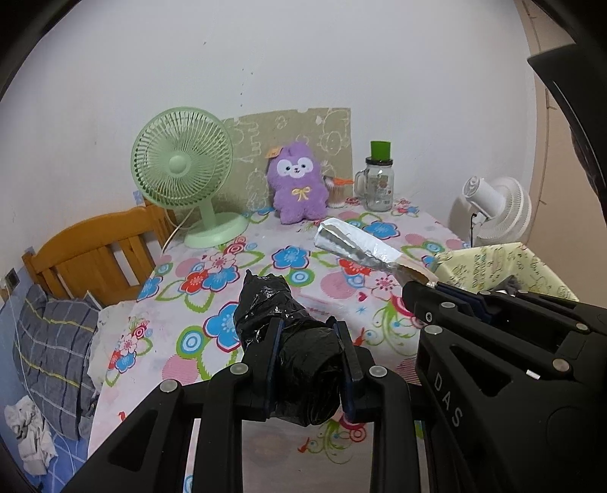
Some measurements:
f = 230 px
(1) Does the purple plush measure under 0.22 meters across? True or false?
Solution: true
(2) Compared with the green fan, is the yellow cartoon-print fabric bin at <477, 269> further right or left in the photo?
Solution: right
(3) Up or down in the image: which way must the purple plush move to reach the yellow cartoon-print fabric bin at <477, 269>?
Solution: down
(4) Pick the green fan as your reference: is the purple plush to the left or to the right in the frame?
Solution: right
